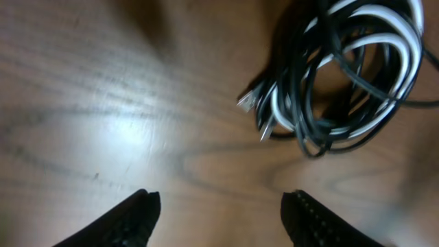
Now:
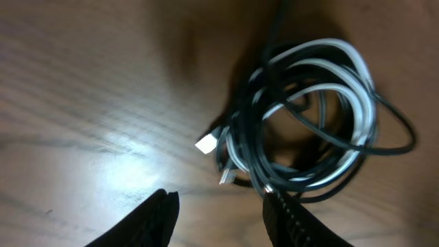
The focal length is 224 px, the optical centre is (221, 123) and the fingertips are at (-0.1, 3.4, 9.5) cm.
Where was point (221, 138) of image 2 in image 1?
[264, 96]
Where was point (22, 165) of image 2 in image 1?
[64, 134]
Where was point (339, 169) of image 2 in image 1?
[374, 120]
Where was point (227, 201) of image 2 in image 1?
[259, 152]
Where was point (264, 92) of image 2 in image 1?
[314, 45]
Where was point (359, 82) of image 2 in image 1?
[413, 32]
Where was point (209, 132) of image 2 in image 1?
[250, 90]
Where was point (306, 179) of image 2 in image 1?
[344, 132]
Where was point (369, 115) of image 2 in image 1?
[414, 67]
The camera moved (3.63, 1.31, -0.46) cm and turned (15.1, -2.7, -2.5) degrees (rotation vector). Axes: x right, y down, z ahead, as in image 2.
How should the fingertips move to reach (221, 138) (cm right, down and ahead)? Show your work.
Same point in image 1: (264, 96)
Lens distortion: small
Corrected for the turn = (264, 96) rotated by (-15.1, 2.7, 2.5) degrees = (275, 158)
Disparity in x = 275 − 221 = 54 px
Pixels from centre = 275 − 221 = 54 px
Depth = (focal length × move right − pixels from centre × move ahead) ÷ disparity = (224 × 3.63 − 54 × (-0.46)) ÷ 54 = (813.12 − (-24.84)) ÷ 54 = 837.96 ÷ 54 = 15.5 cm
Right of the camera = (x − centre x) × depth ÷ focal length = (221 − 221) × 15.5 ÷ 224 = 0.0 cm
Down from the camera = (y − centre y) × depth ÷ focal length = (138 − 123) × 15.5 ÷ 224 = 1.0 cm
From the fingertips = (right, down, depth) − fingertips = (0.0, 1.0, 15.5) − (-0.1, 3.4, 9.5) = (0.1, -2.4, 6.0) cm
Between the fingers? no
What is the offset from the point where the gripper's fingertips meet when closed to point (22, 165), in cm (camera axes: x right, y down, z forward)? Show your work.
Same point in image 1: (64, 134)
Lens distortion: small
Corrected for the turn = (64, 134) rotated by (-15.1, 2.7, 2.5) degrees = (71, 187)
Disparity in x = 71 − 22 = 49 px
Pixels from centre = 71 − 221 = -150 px
Depth = (focal length × move right − pixels from centre × move ahead) ÷ disparity = (224 × 3.63 − (-150) × (-0.46)) ÷ 49 = (813.12 − 69) ÷ 49 = 744.12 ÷ 49 = 15.2 cm
Right of the camera ≈ -13.7 cm
Down from the camera ≈ 2.8 cm
From the fingertips = (right, down, depth) − fingertips = (-13.7, 2.8, 15.2) − (-0.1, 3.4, 9.5) = (-13.6, -0.6, 5.7) cm
Between the fingers? no
